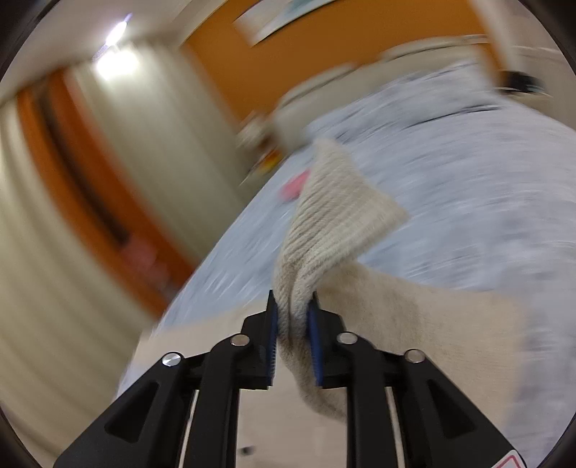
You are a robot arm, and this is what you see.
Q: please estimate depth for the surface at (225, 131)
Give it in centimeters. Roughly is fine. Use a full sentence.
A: The surface at (225, 131) lies at roughly 195 cm from the camera.
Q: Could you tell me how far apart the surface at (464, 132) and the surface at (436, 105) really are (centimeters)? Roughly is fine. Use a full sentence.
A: From the surface at (464, 132) to the surface at (436, 105) it is 33 cm.
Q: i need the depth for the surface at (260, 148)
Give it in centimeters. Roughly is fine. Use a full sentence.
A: From the lens, the surface at (260, 148) is about 210 cm away.
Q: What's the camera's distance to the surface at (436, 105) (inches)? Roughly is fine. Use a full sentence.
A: The surface at (436, 105) has a depth from the camera of 33 in.
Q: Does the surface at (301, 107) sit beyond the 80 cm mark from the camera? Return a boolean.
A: true
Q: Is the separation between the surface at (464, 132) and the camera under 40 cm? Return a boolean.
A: false
